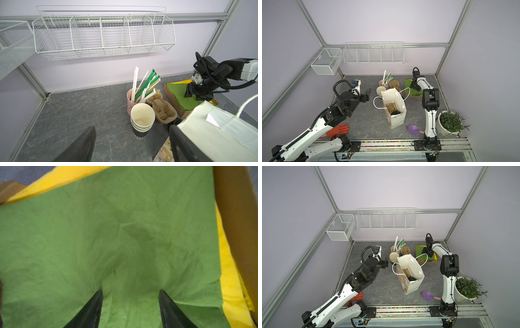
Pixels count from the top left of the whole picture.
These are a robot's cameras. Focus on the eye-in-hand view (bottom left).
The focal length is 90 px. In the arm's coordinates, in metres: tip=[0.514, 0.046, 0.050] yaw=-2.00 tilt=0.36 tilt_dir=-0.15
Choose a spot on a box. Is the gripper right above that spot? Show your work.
Box: at (237, 208)
Spot straight below the gripper: (129, 296)
Offset right in the image ≈ 0.078 m
Offset up in the image ≈ 0.077 m
Image right, in the arm's axes = (cos(yaw), sin(yaw)) = (cos(-2.00), sin(-2.00)) = (-0.416, -0.909)
Image up, in the arm's axes = (-sin(yaw), cos(yaw)) = (0.909, -0.416)
Move = offset right × image right + offset up × image up = 0.078 × (-0.416, -0.909) + 0.077 × (0.909, -0.416) = (0.038, -0.103) m
Goal = tip + move = (0.514, 0.046) + (0.038, -0.103) = (0.552, -0.057) m
Length of the move = √(0.038² + (-0.103)²) = 0.110 m
Lined up (within 0.02 m)? 0.110 ≥ 0.02, so no
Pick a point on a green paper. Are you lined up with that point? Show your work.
Green paper: at (125, 222)
Spot straight below the gripper: (129, 296)
Offset right in the image ≈ -0.002 m
Offset up in the image ≈ 0.069 m
Image right, in the arm's axes = (cos(yaw), sin(yaw)) = (cos(-2.00), sin(-2.00)) = (-0.416, -0.909)
Image up, in the arm's axes = (-sin(yaw), cos(yaw)) = (0.909, -0.416)
Move = offset right × image right + offset up × image up = -0.002 × (-0.416, -0.909) + 0.069 × (0.909, -0.416) = (0.064, -0.027) m
Goal = tip + move = (0.514, 0.046) + (0.064, -0.027) = (0.578, 0.019) m
Length of the move = √(0.064² + (-0.027)²) = 0.069 m
Lined up (within 0.02 m)? 0.069 ≥ 0.02, so no
